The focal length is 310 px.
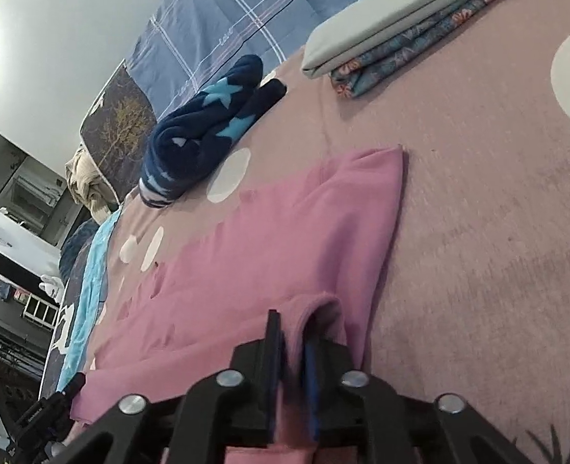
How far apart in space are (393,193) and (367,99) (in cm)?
9.6

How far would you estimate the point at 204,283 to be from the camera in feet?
0.790

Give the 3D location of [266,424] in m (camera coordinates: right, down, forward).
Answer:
(-0.005, 0.047, 0.067)

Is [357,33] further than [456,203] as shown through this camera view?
Yes

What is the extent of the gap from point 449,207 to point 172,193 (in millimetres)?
419

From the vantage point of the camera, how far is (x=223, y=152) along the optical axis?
0.364m

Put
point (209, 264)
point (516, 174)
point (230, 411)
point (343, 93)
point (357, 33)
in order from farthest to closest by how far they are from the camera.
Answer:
point (209, 264), point (343, 93), point (357, 33), point (516, 174), point (230, 411)

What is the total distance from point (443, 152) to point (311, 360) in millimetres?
108

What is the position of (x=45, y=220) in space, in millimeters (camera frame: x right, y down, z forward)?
(-3104, -167, 3188)

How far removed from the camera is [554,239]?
7.5 cm

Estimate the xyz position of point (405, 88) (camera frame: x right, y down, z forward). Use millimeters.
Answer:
(75, -91, 173)

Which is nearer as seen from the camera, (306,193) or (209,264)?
(306,193)

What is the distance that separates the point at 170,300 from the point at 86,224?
1310 millimetres

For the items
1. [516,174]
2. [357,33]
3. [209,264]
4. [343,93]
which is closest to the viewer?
[516,174]

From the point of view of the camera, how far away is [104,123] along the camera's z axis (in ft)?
3.856

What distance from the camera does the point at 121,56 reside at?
1066 millimetres

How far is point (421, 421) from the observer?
0.213 ft

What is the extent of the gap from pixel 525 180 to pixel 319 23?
30.73 inches

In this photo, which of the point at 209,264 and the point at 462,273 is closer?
the point at 462,273

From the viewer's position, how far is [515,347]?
7.2 cm

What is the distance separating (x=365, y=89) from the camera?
0.204 metres

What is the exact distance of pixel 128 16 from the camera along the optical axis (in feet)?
3.053

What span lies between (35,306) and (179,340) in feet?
15.604
